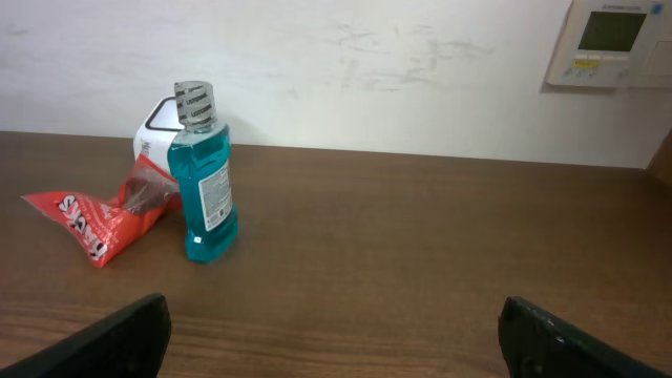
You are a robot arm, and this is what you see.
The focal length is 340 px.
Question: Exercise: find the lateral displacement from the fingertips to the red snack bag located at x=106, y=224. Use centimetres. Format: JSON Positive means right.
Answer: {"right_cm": -23.0}

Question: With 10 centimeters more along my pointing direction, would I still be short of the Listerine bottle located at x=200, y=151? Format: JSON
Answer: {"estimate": true}

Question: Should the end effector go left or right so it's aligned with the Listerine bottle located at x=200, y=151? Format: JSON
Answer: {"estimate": "left"}

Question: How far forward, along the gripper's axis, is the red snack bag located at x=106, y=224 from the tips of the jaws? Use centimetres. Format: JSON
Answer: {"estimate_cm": 22.1}

